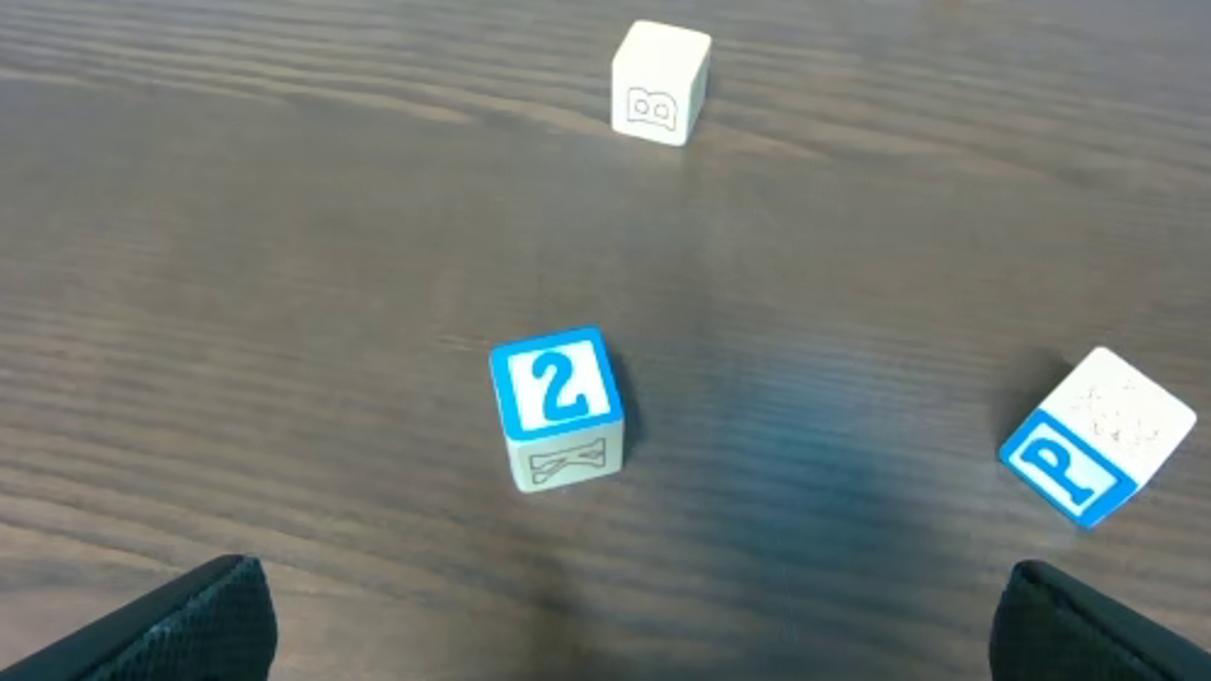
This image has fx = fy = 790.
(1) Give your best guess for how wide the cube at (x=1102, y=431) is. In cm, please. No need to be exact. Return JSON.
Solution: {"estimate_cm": 4}
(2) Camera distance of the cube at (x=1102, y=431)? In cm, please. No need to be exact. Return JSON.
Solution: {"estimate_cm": 20}
